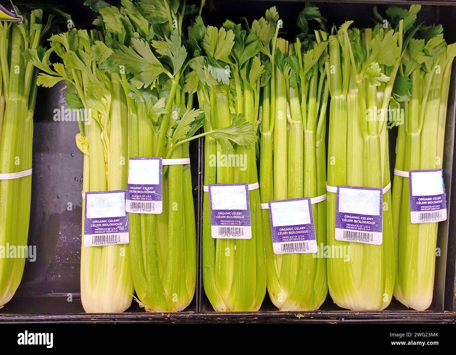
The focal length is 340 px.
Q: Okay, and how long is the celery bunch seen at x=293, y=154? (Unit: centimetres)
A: 38.8 cm.
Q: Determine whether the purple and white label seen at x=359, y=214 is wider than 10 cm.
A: No.
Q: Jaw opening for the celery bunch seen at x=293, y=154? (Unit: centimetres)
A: 8.2 cm.
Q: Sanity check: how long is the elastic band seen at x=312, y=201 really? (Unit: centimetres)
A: 8.6 cm.
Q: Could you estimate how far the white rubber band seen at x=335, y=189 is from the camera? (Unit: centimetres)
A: 42.3 cm.
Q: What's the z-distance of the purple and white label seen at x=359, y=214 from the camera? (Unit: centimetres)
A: 41.2 cm.
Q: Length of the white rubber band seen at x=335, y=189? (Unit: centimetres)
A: 8.2 cm.
